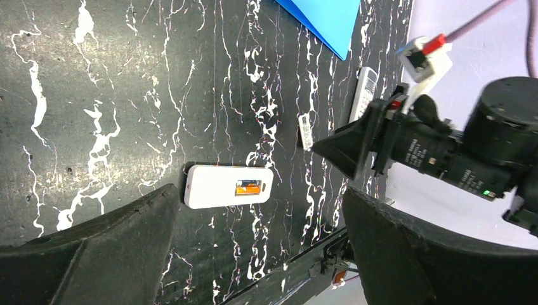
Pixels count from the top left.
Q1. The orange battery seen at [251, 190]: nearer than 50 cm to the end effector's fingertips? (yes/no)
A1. Yes.

